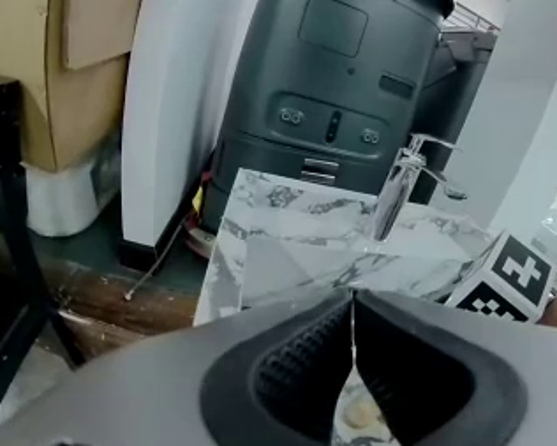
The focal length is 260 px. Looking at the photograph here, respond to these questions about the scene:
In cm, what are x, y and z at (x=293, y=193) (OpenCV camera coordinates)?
(2.1, -4.4, 39.9)

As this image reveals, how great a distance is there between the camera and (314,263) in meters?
0.372

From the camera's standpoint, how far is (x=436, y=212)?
442mm

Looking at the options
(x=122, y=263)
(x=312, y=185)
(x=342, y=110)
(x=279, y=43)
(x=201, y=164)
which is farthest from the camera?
(x=201, y=164)

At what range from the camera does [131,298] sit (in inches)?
29.59

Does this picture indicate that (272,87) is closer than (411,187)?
No

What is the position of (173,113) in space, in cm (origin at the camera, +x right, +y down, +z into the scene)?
(-28.5, -27.1, 66.6)

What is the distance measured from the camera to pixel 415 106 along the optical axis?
2.132 ft

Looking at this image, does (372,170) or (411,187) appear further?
(372,170)

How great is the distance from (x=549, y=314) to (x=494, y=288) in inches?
2.39

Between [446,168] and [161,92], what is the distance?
30.28 inches

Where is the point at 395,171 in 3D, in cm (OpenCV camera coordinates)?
(15.9, -6.7, 33.7)

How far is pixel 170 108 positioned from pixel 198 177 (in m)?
0.547

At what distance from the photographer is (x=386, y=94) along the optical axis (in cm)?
61.4

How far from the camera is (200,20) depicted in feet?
1.894

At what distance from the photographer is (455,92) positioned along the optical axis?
76.7cm

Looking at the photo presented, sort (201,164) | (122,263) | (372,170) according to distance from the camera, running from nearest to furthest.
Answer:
(372,170)
(122,263)
(201,164)

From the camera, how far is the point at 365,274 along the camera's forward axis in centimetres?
38.8

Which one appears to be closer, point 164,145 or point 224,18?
point 164,145

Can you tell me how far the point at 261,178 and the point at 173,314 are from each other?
54.1cm

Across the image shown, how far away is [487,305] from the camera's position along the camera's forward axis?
0.175 metres

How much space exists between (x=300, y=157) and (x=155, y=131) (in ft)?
1.196

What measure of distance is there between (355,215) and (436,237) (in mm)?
169
